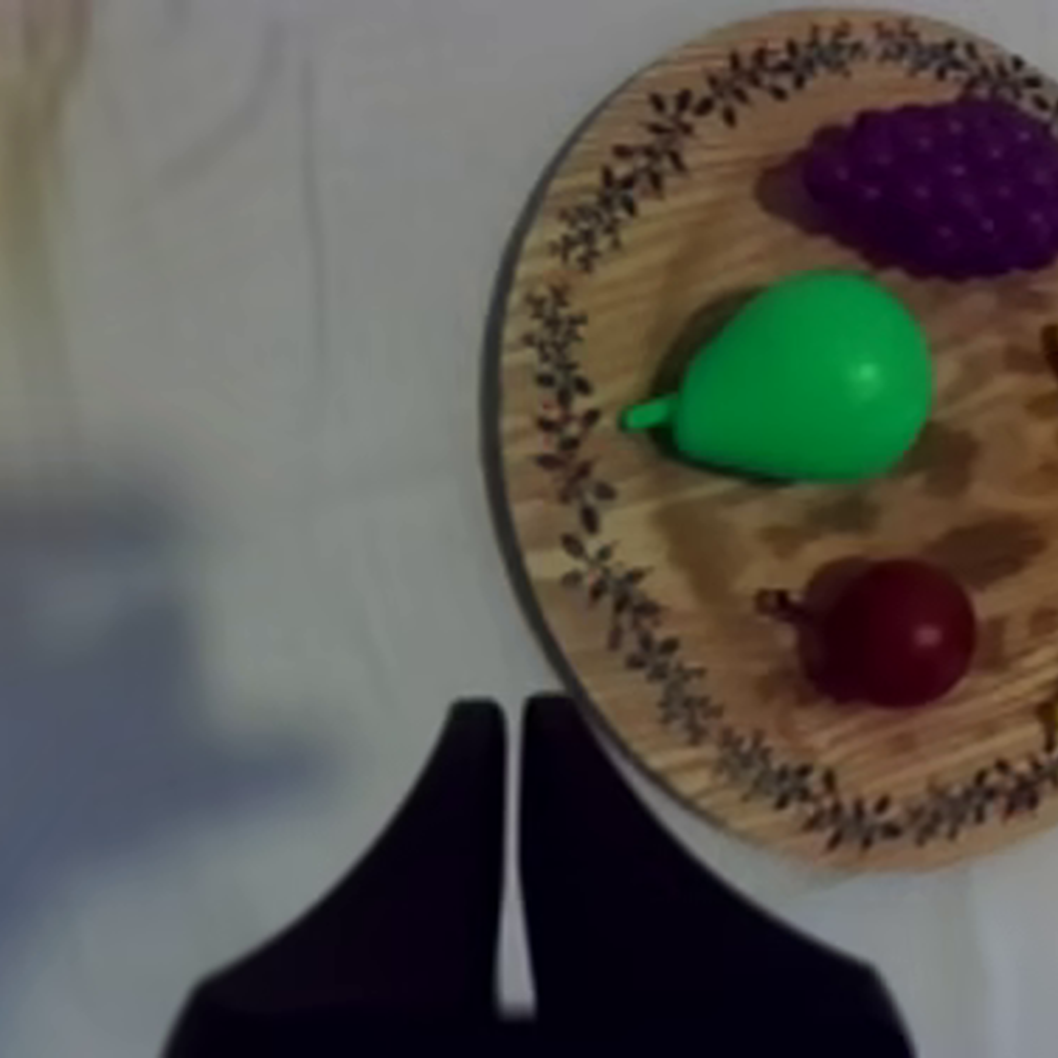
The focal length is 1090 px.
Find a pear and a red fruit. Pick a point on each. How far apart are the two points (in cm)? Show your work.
Pear: at (803, 400), depth ≈ 32.5 cm
Red fruit: at (901, 617), depth ≈ 33.6 cm
Gap in the image plane ≈ 7.7 cm
Depth gap = 33.6 - 32.5 = 1.1 cm
Straight-line distance = sqrt(gap in the image plane^2 + depth gap^2) = sqrt(7.7^2 + 1.1^2) = 7.8 cm
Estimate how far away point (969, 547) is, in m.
0.385
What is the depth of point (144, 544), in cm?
34.6
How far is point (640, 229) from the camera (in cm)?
36.7
